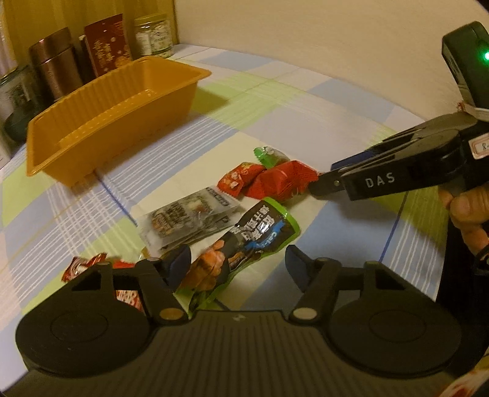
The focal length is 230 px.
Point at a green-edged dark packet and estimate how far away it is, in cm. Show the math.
Location: (267, 228)
Endpoints: (188, 290), (288, 211)
Apparent size = √((288 − 188)² + (290 − 211)²) = 127 px
Physical size ≈ 9.7 cm
Distance from the camera = focal length × physical size ÷ apparent size = 230 × 9.7 ÷ 127 = 17.6 cm
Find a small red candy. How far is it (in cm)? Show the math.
Location: (287, 180)
Endpoints: (274, 167), (287, 199)
Apparent size = √((287 − 274)² + (199 − 167)²) = 35 px
Physical size ≈ 2.9 cm
Distance from the camera = focal length × physical size ÷ apparent size = 230 × 2.9 ÷ 35 = 19.1 cm
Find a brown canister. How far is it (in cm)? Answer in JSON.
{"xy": [61, 75], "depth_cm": 33.6}
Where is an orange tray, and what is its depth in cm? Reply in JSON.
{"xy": [101, 126], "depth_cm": 20.9}
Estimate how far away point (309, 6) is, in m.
0.338
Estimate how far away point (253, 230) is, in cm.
17.5
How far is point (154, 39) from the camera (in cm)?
47.2
